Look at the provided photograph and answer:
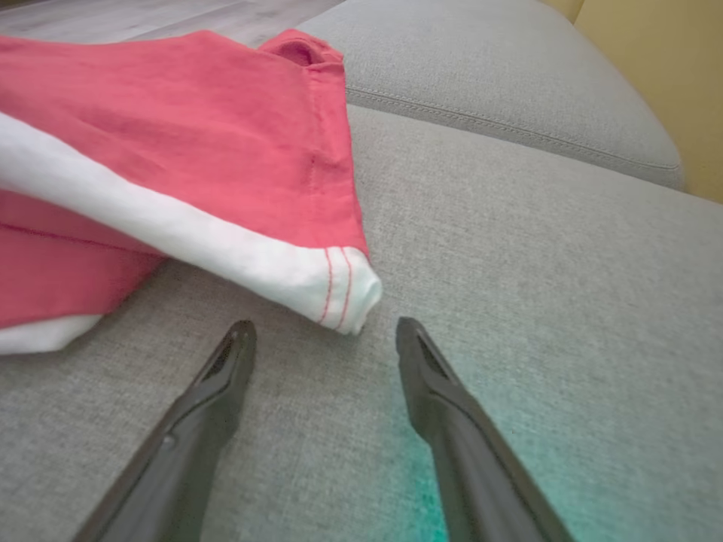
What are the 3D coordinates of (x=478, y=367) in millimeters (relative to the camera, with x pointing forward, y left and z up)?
(116, -36, -30)

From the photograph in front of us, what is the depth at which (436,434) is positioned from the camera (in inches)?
3.06

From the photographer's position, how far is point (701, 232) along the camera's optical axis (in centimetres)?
22.1

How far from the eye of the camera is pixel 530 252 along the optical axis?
0.166 meters

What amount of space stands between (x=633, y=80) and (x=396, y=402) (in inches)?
34.06

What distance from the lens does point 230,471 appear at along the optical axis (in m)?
0.082

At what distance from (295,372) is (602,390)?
0.096 meters

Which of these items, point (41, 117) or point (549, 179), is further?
point (549, 179)

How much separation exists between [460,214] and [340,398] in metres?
0.110

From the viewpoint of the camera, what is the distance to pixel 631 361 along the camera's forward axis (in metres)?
0.132

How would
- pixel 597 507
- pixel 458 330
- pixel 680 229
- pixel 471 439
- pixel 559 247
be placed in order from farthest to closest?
pixel 680 229, pixel 559 247, pixel 458 330, pixel 597 507, pixel 471 439

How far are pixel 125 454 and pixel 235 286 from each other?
0.193 ft

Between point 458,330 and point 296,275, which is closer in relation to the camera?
point 296,275

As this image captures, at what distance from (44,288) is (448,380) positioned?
10.9cm

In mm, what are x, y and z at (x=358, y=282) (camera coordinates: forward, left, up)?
(101, 1, -3)

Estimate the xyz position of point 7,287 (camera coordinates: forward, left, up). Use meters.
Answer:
(0.089, 0.096, -0.004)

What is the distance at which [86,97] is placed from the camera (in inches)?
5.38

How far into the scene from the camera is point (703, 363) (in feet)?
0.458

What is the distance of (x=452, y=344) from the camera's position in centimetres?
12.1

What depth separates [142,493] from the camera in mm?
54

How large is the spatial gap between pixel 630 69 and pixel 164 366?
0.937m

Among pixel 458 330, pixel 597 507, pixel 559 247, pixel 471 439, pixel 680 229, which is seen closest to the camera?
pixel 471 439

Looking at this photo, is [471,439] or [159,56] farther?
[159,56]
